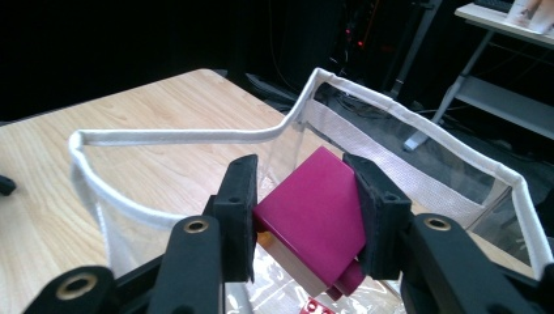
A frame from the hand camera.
- Range to the magenta block near [311, 213]?
[a] 8.7 cm
[b] 4.7 cm
[c] 2.5 cm
- [a] 8.7 cm
- Pixel [42, 275] and pixel [374, 58]: which one is nearer to the camera?
[a] pixel [374, 58]
[b] pixel [42, 275]
- [b] pixel [42, 275]
- Give the depth of pixel [339, 35] relative to the camera.
[a] 94.0 cm
[b] 48.8 cm
[c] 180.8 cm
[d] 25.4 cm
- [c] 180.8 cm
